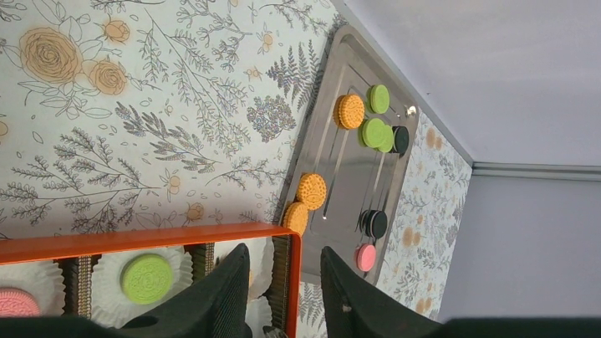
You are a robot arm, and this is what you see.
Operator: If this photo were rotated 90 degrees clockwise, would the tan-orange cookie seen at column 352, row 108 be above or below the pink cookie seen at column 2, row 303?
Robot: Below.
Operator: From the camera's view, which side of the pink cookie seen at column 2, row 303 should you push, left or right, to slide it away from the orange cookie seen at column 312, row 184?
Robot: Right.
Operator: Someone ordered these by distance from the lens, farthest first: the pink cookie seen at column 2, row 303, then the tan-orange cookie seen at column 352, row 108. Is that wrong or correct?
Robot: Wrong.
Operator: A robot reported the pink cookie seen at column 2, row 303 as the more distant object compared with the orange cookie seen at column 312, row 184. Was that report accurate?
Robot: No.
